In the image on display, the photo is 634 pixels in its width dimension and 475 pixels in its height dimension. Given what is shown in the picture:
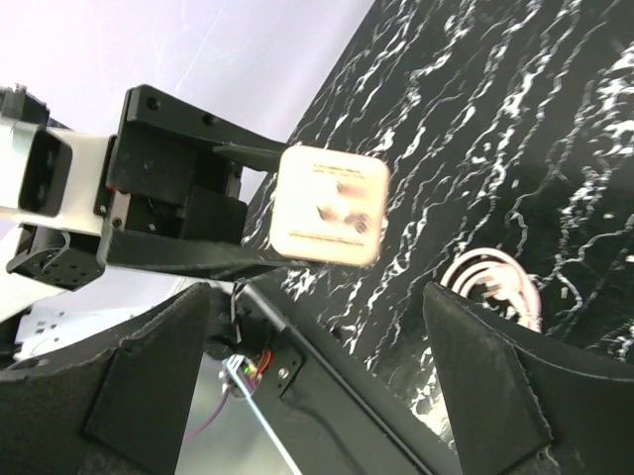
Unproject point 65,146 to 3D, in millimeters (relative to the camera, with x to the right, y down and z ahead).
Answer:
(-138, -51, 208)

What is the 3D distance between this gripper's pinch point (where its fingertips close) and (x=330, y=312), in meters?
0.425

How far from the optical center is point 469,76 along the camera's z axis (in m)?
0.556

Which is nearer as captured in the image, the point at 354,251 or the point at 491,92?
the point at 354,251

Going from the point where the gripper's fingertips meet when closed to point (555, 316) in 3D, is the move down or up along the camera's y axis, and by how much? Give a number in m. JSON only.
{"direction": "down", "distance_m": 0.055}

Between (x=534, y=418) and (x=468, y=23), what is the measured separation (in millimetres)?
664

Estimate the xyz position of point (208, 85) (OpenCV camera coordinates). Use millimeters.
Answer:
(-208, -289, 713)

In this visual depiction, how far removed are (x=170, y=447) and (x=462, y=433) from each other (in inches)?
3.33

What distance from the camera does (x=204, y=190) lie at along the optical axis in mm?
262

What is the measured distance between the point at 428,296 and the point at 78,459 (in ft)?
0.380

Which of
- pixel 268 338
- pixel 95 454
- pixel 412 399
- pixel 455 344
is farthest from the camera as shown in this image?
pixel 268 338

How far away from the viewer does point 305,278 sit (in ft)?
2.038

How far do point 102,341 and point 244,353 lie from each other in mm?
517

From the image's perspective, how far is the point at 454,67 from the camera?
0.580 metres

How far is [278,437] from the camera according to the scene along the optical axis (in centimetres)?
54.1

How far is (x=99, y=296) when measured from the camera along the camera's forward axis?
30.02 inches

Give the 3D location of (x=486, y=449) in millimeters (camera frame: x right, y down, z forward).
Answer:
(41, 51, 95)

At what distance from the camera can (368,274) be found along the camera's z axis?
1.795 ft

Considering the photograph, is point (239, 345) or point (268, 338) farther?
point (268, 338)

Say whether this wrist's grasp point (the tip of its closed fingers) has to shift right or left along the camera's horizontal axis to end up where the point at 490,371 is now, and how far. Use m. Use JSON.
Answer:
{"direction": "right", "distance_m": 0.042}

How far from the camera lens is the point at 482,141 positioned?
1.660ft

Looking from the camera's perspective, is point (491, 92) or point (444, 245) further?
point (491, 92)

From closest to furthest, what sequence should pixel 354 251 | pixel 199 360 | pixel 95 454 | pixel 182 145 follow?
pixel 95 454, pixel 199 360, pixel 354 251, pixel 182 145

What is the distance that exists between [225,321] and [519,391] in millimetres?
485

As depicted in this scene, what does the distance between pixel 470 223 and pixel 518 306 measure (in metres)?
0.124

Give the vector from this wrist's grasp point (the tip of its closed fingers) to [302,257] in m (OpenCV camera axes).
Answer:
(-0.008, -0.011, 0.052)

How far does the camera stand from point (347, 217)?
0.197 meters
